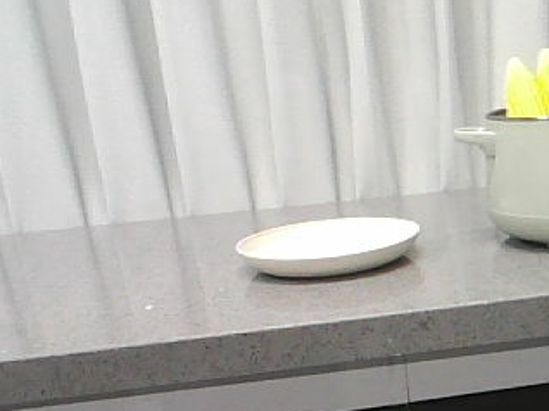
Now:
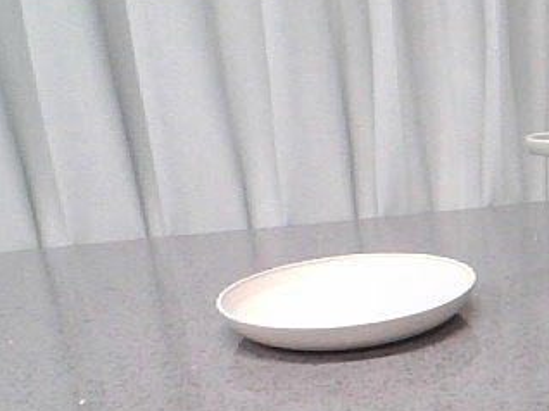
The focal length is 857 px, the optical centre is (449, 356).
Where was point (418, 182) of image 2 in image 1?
[387, 172]
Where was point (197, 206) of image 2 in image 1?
[211, 192]
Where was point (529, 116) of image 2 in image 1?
[475, 119]
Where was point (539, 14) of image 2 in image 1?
[481, 39]
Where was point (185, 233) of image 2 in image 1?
[202, 215]
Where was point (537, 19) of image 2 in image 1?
[479, 43]
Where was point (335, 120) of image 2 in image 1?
[321, 123]
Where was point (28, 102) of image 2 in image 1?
[78, 111]
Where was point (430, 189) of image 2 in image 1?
[397, 178]
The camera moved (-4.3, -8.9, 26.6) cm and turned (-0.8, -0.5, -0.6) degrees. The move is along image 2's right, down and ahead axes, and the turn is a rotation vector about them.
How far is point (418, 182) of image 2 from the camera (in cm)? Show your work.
In image 1: (387, 172)
Lens distortion: small
Corrected for the turn = (387, 172) rotated by (0.8, 0.5, 0.6) degrees = (396, 159)
Shift in y = 159 - 182 = -23 px
Pixels from centre = 159 - 356 = -197 px
Depth = (focal length × move down - pixels from centre × move ahead) / shift = (857 × (-8.9) - (-197) × 26.6) / (-23) = (-7627.3 - (-5240.2)) / (-23) = -2387.1 / (-23) = 103.8 cm
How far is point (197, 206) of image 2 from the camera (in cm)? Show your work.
In image 1: (211, 192)
Lens distortion: small
Corrected for the turn = (211, 192) rotated by (0.8, 0.5, 0.6) degrees = (220, 178)
Shift in y = 178 - 206 = -28 px
Pixels from centre = 178 - 356 = -178 px
Depth = (focal length × move down - pixels from centre × move ahead) / shift = (857 × (-8.9) - (-178) × 26.6) / (-28) = (-7627.3 - (-4734.8)) / (-28) = -2892.5 / (-28) = 103.3 cm
